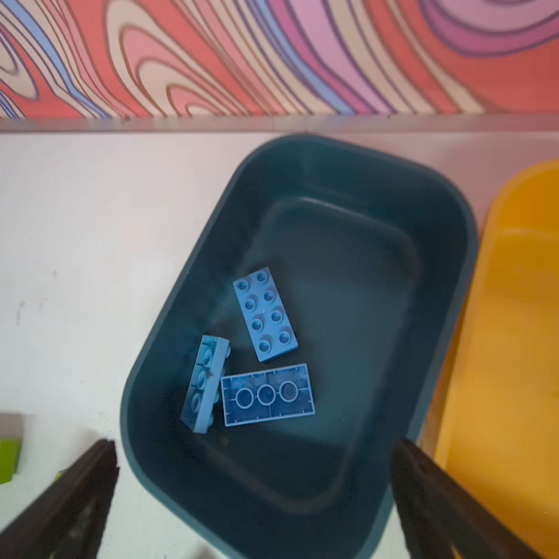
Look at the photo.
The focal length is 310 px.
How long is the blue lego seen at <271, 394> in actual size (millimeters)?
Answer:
Roughly 63 millimetres.
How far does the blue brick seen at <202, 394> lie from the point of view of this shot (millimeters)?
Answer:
Close to 236 millimetres.
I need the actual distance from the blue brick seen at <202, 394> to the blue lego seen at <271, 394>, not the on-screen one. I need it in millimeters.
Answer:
I get 53 millimetres.
